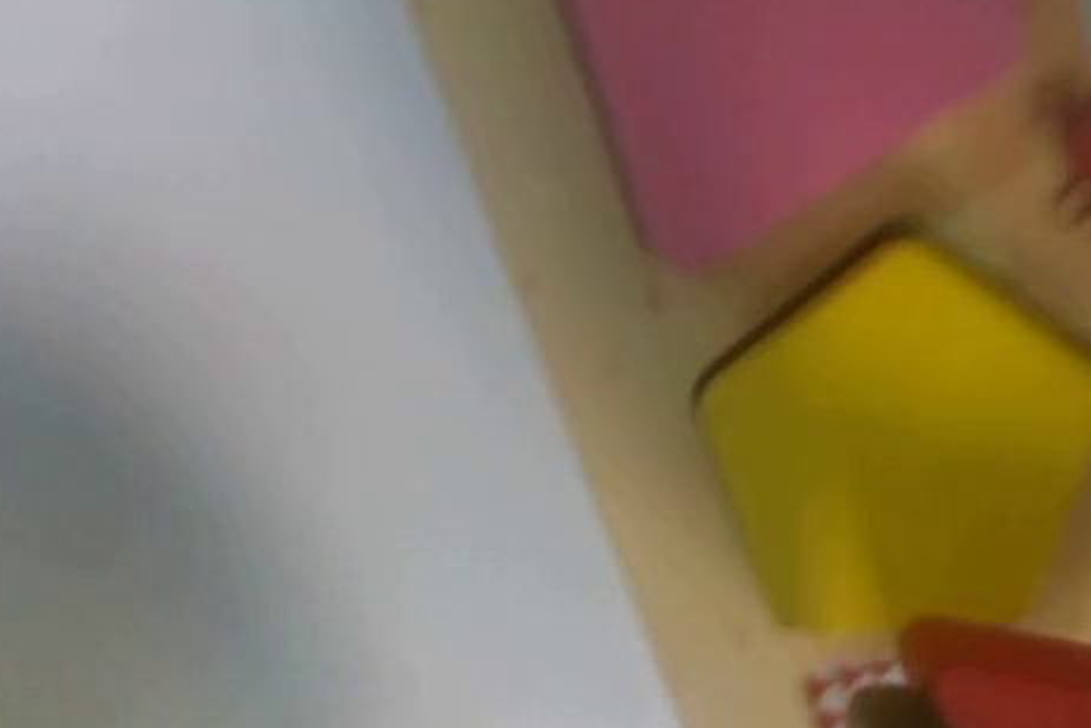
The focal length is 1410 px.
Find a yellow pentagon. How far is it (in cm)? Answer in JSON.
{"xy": [902, 429], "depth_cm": 14.0}
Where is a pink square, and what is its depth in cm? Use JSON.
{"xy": [797, 66], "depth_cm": 13.0}
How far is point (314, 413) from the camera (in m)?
0.152
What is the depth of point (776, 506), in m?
0.143
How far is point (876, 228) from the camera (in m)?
0.141
